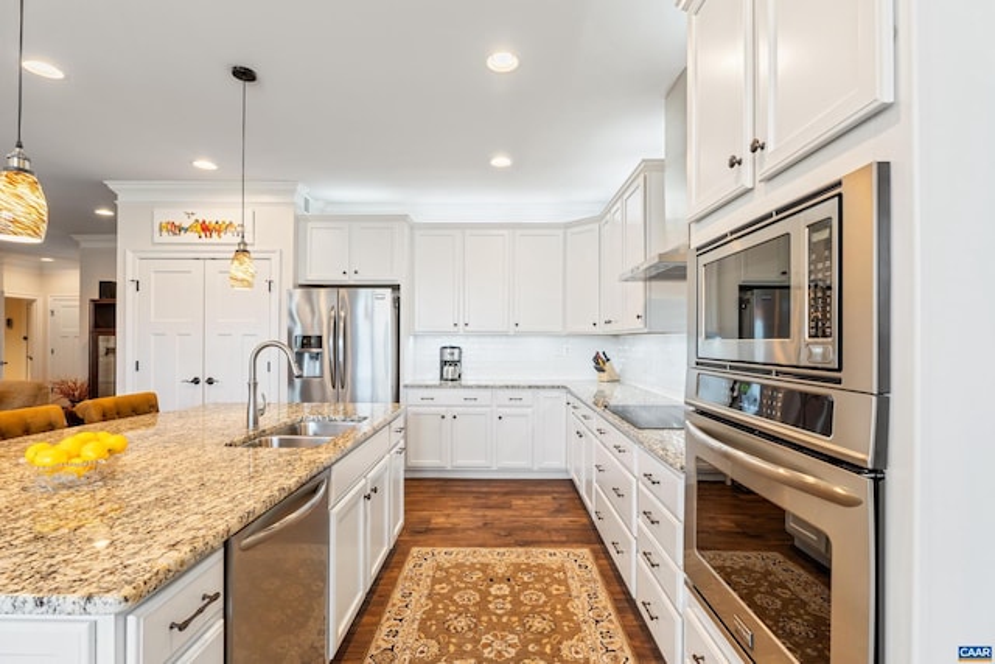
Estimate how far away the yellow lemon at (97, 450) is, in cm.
129.2
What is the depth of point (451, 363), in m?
4.676
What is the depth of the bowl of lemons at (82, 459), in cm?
128.7
